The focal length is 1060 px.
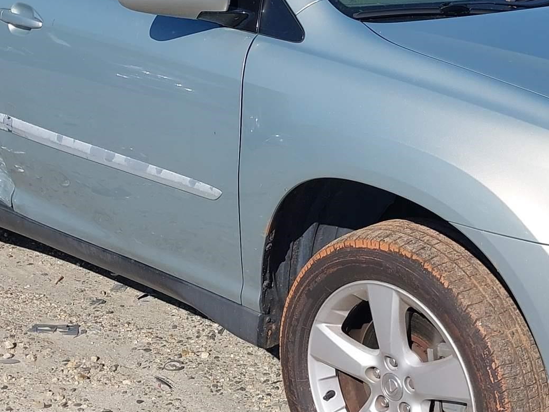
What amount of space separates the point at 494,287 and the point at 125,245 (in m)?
1.46

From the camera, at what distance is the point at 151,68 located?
3243 mm

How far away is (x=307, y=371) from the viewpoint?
2.96 meters

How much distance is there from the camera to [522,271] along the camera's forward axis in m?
2.41

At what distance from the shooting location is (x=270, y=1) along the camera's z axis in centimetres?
302

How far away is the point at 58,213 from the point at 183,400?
782 millimetres

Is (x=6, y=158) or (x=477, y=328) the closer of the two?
(x=477, y=328)

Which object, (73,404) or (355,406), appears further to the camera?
(73,404)

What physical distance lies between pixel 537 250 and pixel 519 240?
0.15 feet

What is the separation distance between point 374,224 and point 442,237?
293mm

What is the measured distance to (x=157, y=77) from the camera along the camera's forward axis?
10.6 feet

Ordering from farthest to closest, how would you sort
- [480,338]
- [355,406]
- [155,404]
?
1. [155,404]
2. [355,406]
3. [480,338]

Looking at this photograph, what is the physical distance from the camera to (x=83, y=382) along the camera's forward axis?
3.75 metres

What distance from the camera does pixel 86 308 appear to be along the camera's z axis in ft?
14.2

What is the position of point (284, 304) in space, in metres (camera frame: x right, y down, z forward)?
(0.03, 0.28, 3.12)

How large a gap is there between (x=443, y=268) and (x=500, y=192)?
0.24 m

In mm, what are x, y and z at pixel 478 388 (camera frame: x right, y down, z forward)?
(478, 426, 2492)

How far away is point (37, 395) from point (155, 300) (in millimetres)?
821

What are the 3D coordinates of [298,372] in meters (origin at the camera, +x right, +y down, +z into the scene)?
(0.07, 0.46, 2.98)

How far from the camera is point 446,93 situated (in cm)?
258

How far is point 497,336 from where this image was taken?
245 centimetres

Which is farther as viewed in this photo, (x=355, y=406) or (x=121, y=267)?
(x=121, y=267)

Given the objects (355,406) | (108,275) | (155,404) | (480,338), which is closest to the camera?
(480,338)
